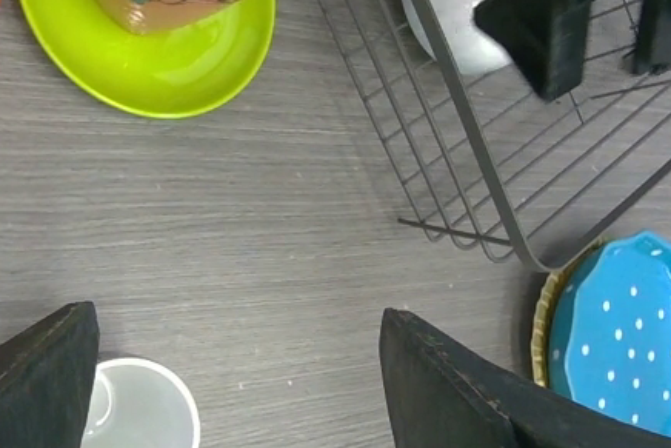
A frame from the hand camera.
Would the lime-green plate seen at 168,73 have to move leftward in the picture to reach its centre?
Answer: No
Would the centre of the photo get closer to the lime-green plate seen at 168,73 if the lime-green plate seen at 168,73 were nudged slightly leftward?
Answer: No
